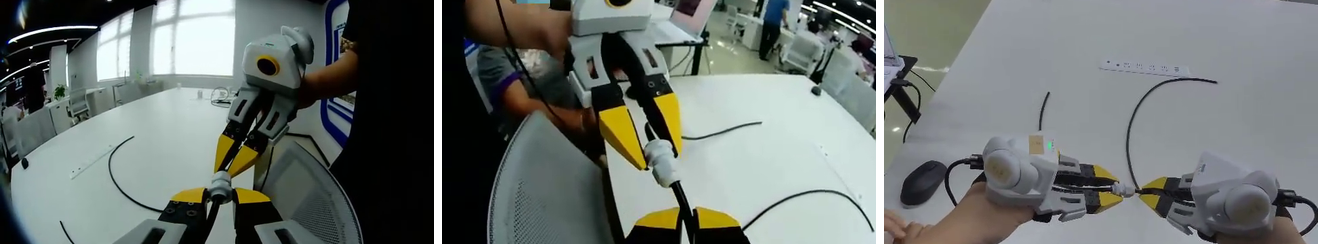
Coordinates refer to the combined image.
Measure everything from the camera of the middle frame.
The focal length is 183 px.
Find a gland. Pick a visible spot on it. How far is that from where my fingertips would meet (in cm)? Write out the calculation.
Where the fingertips would meet: pixel (685, 203), depth ≈ 12.5 cm
Gland: pixel (661, 161), depth ≈ 12.3 cm
Forward = object depth − fingertip depth = 12.3 − 12.5 = -0.2 cm
Right of the fingertips ≈ -1.7 cm
Down from the fingertips ≈ -3.3 cm
Distance = √(forward² + right² + down²) = √((-0.2)² + (-1.7)² + (-3.3)²) = 3.7 cm
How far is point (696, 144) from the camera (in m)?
0.43
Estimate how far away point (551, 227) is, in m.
0.17
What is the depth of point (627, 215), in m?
0.28
